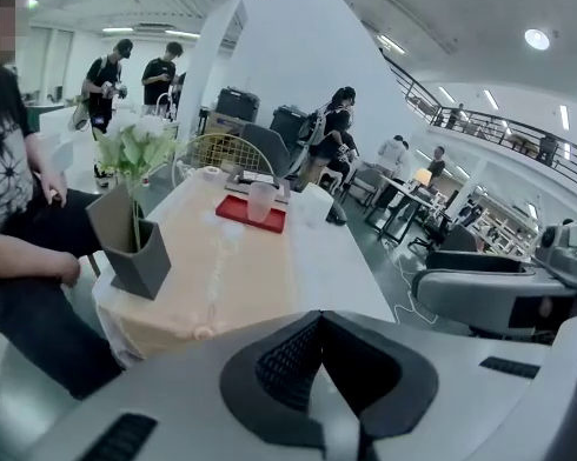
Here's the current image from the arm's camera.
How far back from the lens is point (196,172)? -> 0.65m
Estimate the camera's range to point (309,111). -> 2.65m
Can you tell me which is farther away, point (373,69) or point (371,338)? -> Point (373,69)
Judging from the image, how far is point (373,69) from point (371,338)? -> 4.02m
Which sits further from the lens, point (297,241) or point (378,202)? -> Point (378,202)
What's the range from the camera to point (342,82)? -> 2.43m
